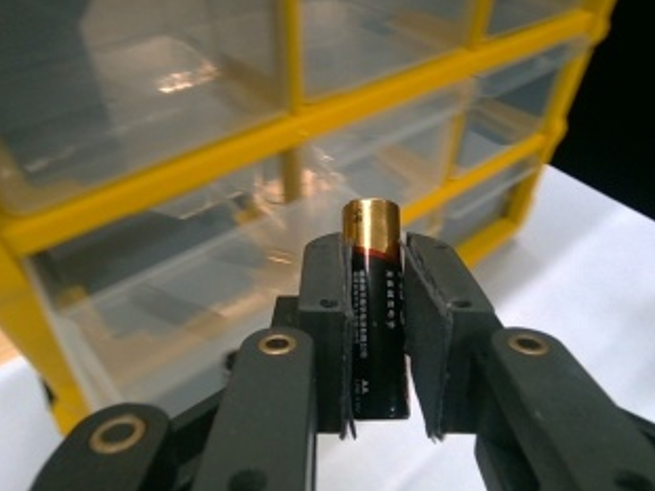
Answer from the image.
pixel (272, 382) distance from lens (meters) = 0.063
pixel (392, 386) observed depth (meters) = 0.094
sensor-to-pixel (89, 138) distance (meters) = 0.150
